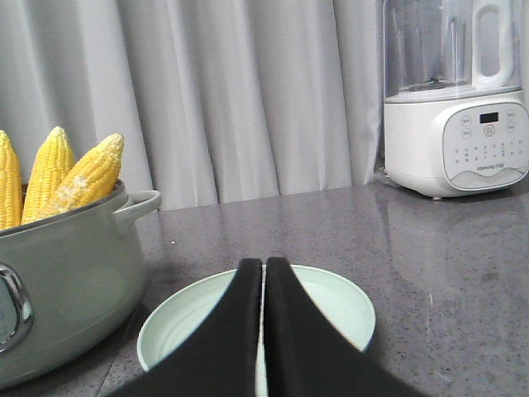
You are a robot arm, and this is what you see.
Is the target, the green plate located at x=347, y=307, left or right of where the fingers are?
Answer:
right
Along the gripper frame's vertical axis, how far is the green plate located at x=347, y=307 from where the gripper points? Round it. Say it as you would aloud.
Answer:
down: sixteen centimetres
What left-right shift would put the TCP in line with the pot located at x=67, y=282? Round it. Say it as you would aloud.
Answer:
left: fifteen centimetres
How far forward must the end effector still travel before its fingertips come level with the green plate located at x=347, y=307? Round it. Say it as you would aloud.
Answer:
twenty centimetres
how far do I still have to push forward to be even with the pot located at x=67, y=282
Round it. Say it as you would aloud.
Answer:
eighteen centimetres
